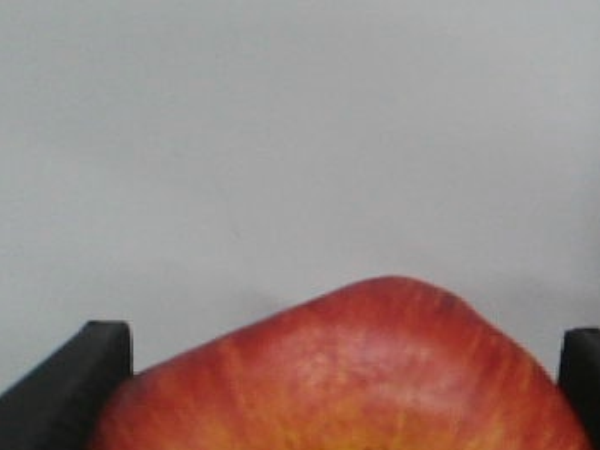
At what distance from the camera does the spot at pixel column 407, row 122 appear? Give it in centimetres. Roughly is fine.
~16cm
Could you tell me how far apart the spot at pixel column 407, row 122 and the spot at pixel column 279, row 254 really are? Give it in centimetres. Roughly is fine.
~4cm
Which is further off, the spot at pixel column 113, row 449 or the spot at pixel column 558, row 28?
the spot at pixel column 558, row 28
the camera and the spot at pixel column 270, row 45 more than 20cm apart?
no
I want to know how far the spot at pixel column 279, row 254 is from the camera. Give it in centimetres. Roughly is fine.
~17cm
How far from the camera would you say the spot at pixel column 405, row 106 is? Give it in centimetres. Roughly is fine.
~15cm
